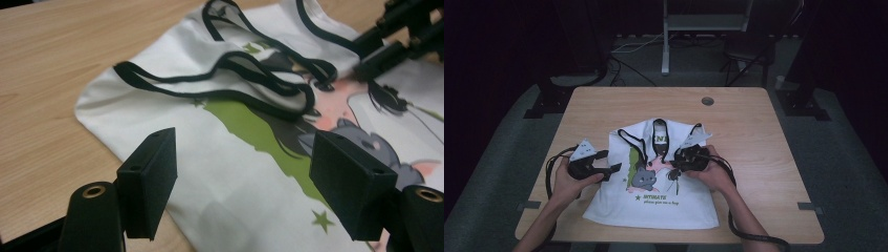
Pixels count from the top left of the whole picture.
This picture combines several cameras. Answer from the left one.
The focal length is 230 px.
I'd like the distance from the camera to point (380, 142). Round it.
18 cm
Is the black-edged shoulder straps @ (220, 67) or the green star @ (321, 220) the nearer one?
The green star
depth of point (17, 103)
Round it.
19 cm
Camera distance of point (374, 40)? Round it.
22 cm
